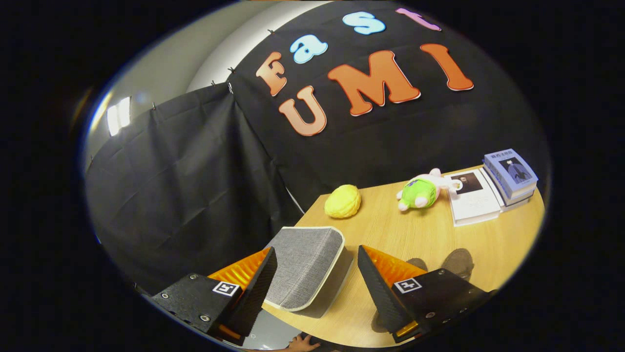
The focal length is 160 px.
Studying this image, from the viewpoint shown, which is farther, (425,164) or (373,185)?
(373,185)

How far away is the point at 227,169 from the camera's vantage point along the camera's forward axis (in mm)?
917

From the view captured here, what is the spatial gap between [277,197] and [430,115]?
3.474 feet

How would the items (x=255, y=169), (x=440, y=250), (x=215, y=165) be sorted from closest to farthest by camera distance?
(x=440, y=250) → (x=215, y=165) → (x=255, y=169)

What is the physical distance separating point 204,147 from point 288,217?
0.833 meters

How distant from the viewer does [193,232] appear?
2.292 feet

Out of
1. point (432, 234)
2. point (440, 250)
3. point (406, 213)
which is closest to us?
point (440, 250)

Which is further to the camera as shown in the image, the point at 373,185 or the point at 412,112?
the point at 373,185

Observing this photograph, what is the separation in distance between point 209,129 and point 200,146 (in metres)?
0.167

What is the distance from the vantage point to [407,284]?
0.063 metres

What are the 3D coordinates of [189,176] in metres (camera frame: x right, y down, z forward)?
(-0.793, -0.041, 0.761)

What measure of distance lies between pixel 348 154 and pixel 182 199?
1036 mm

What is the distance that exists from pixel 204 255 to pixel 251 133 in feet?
3.335

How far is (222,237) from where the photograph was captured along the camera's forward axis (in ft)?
2.641

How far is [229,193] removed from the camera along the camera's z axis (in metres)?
0.891

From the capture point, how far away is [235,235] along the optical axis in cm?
85.9

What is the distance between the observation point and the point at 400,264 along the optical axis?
0.313ft

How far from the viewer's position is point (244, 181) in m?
1.009

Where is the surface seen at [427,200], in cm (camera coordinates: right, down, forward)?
(31.8, 5.8, 37.8)

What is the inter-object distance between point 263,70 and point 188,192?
3.357 feet

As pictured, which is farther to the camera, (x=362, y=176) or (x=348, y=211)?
(x=362, y=176)

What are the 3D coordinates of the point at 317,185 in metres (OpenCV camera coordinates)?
(0.000, 0.025, 1.129)

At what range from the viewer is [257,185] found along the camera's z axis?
1.054 m
